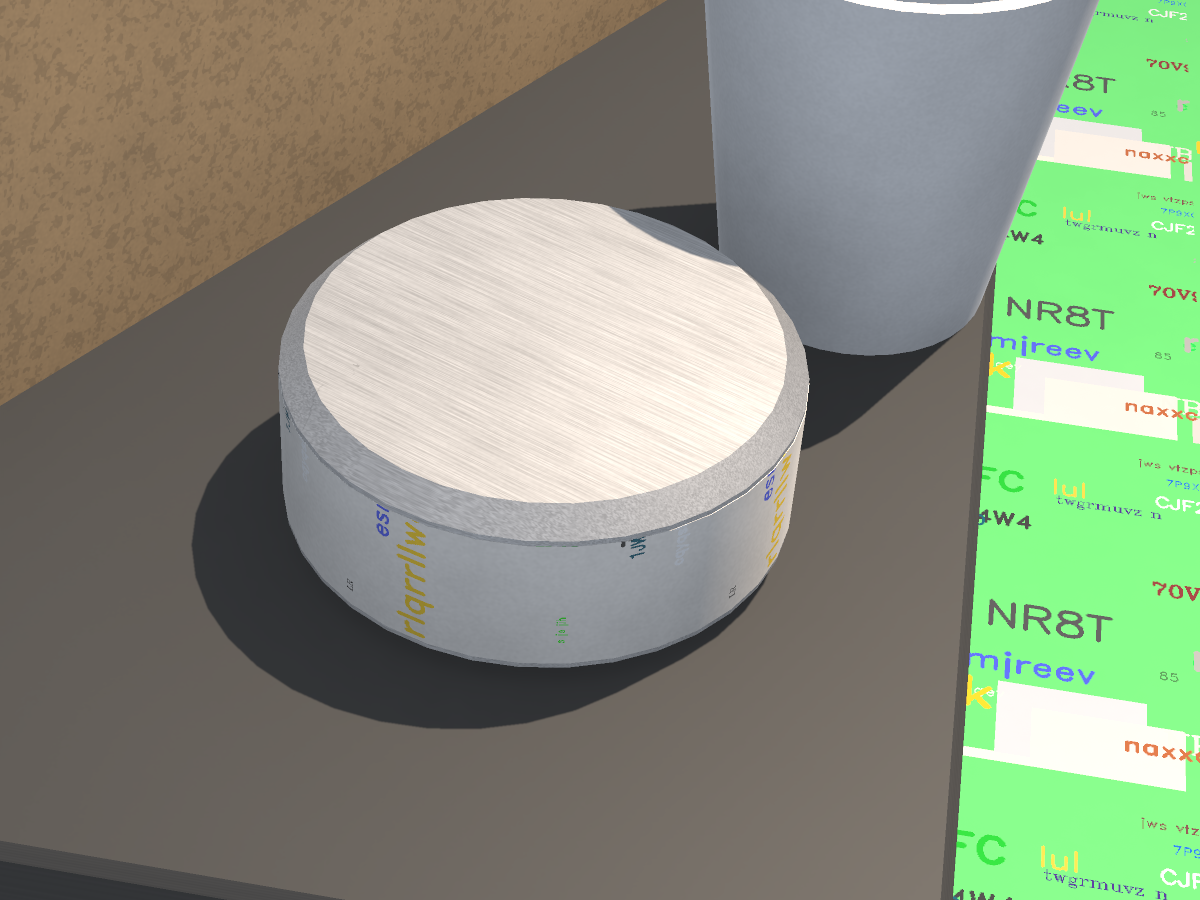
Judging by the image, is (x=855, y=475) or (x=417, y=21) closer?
(x=855, y=475)

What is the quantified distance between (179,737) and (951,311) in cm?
16.4

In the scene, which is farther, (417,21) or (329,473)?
(417,21)

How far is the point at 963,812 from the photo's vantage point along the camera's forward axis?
4.328 feet

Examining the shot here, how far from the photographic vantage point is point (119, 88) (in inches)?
15.77

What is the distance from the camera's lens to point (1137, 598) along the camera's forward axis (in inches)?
57.26

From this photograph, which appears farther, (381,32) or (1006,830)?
(1006,830)

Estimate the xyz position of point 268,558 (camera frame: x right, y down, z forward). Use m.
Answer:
(-0.054, 0.018, 0.389)

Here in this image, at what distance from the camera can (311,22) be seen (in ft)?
1.420

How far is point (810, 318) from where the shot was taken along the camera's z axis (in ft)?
1.423

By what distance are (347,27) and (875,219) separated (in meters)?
0.106

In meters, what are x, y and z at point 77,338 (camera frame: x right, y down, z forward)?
(-0.092, -0.020, 0.422)

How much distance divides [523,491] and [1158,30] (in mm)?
1707

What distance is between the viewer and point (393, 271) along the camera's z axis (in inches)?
15.41

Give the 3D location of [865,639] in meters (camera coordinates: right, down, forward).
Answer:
(0.043, 0.030, 0.383)

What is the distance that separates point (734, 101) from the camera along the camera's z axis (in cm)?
41.3

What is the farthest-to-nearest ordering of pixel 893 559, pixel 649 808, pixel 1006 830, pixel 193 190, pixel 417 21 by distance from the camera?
pixel 1006 830 → pixel 417 21 → pixel 193 190 → pixel 893 559 → pixel 649 808

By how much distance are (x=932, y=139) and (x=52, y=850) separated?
0.596 feet

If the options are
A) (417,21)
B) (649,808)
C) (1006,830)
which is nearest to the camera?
(649,808)

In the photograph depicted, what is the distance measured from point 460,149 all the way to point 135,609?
5.52 inches

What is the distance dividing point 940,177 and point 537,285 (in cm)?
7.2

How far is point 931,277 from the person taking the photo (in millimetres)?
425

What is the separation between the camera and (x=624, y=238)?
0.402 m
